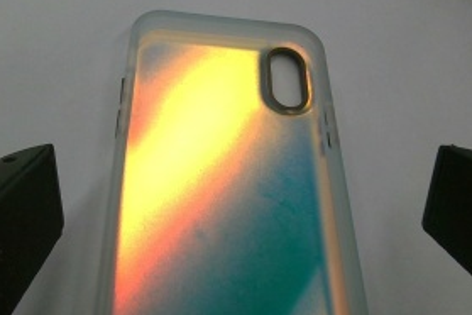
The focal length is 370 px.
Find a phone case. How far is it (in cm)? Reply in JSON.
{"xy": [230, 280], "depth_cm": 10.8}
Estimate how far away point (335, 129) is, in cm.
14.1
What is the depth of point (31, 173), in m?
0.075
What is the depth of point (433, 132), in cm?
14.7
